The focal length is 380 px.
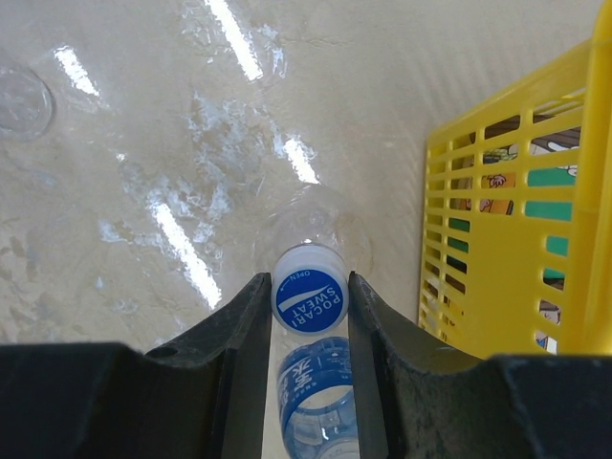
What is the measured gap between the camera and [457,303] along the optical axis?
27.1cm

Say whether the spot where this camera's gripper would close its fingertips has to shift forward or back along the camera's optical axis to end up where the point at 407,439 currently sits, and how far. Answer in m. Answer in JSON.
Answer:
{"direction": "back", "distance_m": 0.092}

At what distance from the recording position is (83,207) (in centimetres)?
32.6

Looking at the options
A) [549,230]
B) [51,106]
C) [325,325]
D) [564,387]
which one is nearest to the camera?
[564,387]

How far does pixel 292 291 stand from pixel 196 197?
229 millimetres

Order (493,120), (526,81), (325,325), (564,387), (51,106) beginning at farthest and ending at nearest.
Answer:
(51,106) → (493,120) → (526,81) → (325,325) → (564,387)

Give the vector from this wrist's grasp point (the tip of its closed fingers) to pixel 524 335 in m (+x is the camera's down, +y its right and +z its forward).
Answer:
(0.032, 0.107, 0.037)

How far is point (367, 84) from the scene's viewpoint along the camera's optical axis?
1.099 feet

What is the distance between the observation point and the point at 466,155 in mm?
257

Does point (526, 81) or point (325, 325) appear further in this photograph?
point (526, 81)

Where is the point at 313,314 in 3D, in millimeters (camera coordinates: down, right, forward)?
(29, 0, 138)

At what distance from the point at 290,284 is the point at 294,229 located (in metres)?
0.216

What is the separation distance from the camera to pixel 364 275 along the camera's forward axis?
1.198ft

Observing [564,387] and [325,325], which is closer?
[564,387]

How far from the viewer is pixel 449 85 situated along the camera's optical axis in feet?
1.126

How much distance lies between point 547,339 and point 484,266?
0.064 metres

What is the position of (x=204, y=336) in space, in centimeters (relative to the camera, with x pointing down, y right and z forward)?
(2.3, -2.5, 8.5)

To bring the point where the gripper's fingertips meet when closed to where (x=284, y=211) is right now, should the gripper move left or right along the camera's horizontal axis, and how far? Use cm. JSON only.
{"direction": "left", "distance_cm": 2.5}

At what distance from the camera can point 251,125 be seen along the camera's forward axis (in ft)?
1.083

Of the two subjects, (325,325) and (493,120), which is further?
(493,120)

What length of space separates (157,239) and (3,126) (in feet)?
0.499

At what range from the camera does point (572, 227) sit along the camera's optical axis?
5.45 inches

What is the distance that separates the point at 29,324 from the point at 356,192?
0.321 m

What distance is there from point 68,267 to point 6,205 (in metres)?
0.072

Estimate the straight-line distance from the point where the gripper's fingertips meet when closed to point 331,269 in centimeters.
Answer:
1.7

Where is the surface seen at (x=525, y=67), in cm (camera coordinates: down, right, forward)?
(-15.7, 19.8, 34.8)

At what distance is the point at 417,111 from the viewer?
1.128ft
